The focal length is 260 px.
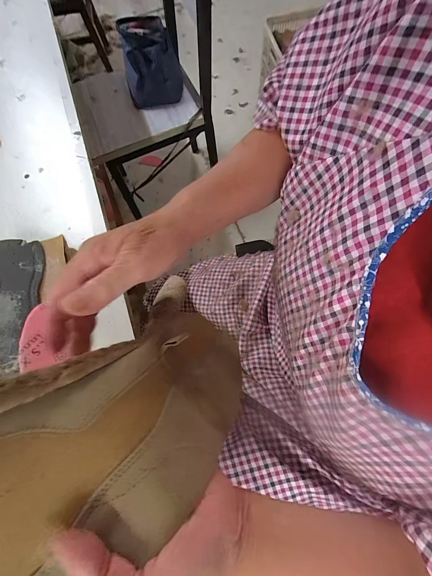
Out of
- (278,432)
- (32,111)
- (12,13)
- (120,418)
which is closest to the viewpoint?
(120,418)

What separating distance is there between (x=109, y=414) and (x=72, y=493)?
0.042 metres

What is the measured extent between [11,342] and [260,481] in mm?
328

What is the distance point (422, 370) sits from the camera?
178 millimetres

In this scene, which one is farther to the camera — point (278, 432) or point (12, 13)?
point (12, 13)

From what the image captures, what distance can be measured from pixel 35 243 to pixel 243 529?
1.273 ft

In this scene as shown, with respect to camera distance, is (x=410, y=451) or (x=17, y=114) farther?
(x=17, y=114)

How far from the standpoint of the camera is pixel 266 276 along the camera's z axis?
1.464ft

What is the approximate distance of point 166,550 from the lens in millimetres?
144

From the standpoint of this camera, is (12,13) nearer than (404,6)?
No

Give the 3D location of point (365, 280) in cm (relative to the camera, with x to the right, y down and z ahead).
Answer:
(10.7, -0.5, 18.6)

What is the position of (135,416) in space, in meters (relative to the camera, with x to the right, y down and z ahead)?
(-0.052, 0.084, 0.169)

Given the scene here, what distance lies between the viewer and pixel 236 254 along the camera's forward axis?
1.820ft

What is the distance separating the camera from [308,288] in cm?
23.7

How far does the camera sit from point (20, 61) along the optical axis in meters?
0.543

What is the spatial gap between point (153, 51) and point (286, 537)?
105.2cm

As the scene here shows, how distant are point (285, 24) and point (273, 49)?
0.252 m

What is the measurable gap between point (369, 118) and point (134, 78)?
36.31 inches

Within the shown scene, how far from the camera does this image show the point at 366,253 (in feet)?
0.613

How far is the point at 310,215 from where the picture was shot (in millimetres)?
248

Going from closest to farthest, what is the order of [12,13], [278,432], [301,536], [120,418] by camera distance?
[120,418], [301,536], [278,432], [12,13]

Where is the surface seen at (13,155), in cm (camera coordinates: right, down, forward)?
(-33.7, -22.0, 43.4)

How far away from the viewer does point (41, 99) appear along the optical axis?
0.482m
